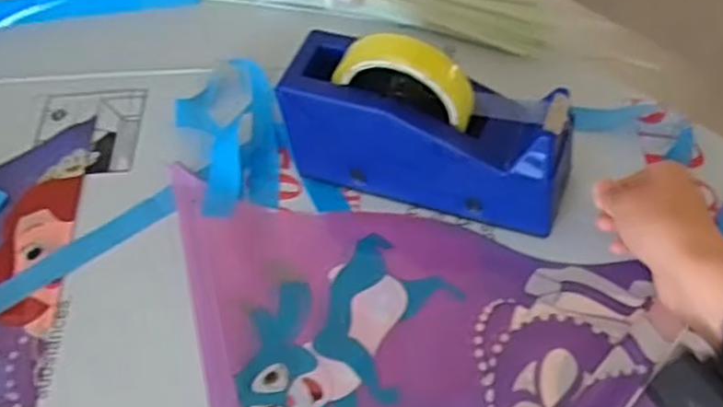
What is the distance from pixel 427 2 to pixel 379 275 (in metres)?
0.270

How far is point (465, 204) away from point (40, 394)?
326mm

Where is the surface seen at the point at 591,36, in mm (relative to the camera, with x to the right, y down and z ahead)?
(199, -143, 604)

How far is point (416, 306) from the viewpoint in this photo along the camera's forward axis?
495 millimetres

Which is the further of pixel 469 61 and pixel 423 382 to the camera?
pixel 469 61

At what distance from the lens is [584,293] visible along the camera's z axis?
0.477 metres

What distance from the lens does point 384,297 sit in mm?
503

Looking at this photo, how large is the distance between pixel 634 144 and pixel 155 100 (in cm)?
41.1

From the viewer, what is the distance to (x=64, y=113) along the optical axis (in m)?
0.666

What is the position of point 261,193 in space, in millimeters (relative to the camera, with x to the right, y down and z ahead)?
(-78, -7, 574)

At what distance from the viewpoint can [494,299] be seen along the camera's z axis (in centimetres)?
48.7

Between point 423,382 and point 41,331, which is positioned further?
point 41,331

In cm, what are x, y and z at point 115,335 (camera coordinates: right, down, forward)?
(-17.6, 9.7, 52.3)

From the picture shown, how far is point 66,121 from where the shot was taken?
0.663 metres

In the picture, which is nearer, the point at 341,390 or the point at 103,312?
the point at 341,390

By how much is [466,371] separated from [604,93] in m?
0.277

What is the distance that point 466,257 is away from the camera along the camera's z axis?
51.1cm

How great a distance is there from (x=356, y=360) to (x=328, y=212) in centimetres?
13.2

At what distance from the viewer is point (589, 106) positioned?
1.933 feet

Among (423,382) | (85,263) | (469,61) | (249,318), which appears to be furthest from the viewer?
(469,61)

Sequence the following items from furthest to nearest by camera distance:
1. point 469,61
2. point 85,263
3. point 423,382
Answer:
point 469,61 → point 85,263 → point 423,382

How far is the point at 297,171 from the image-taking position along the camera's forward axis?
0.584m

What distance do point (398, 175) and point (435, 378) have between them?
151 millimetres
